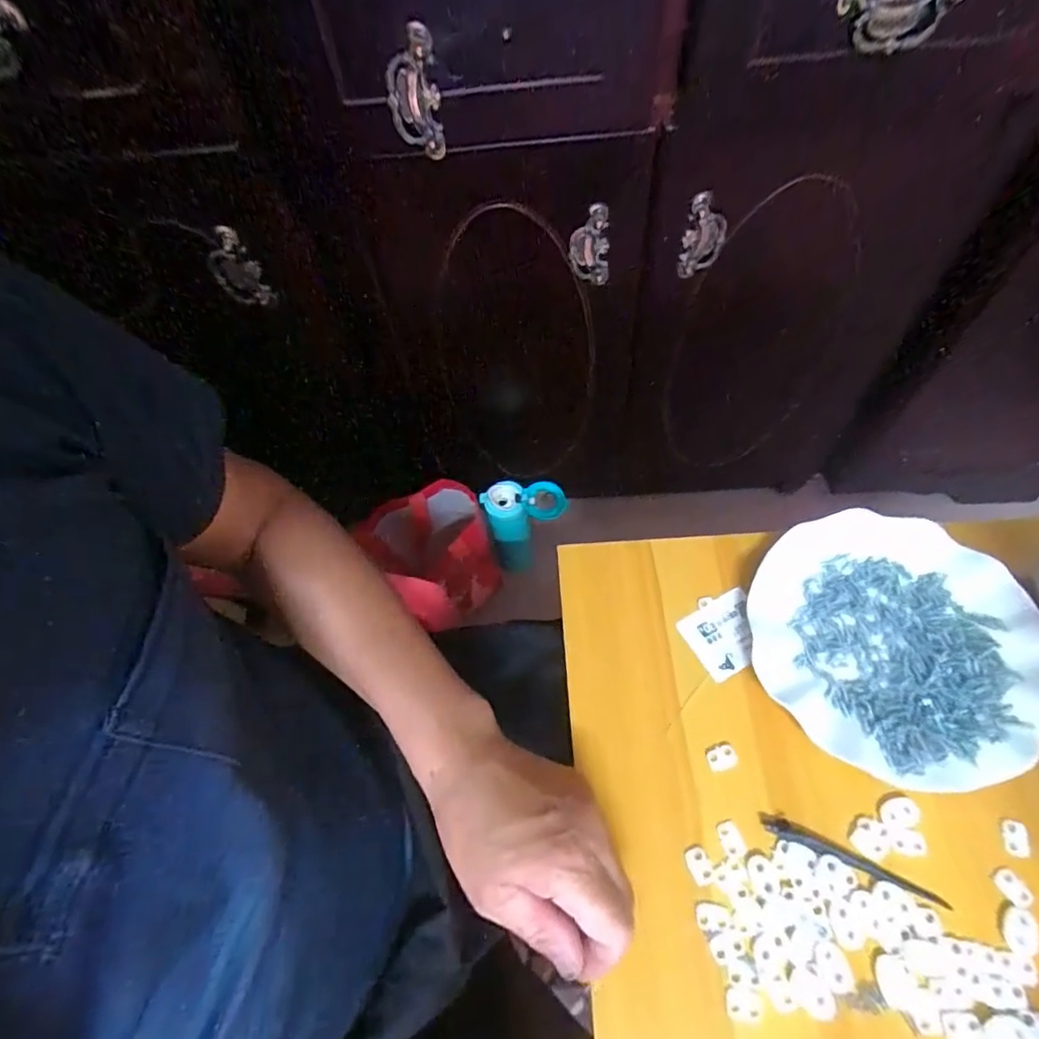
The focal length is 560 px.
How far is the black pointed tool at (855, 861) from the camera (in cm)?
33.5
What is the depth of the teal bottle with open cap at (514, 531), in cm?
88.6
